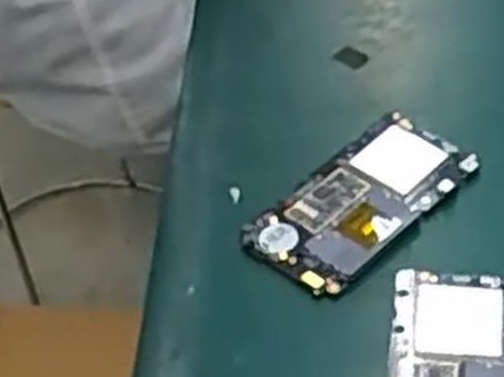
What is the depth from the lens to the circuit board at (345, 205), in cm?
51.7
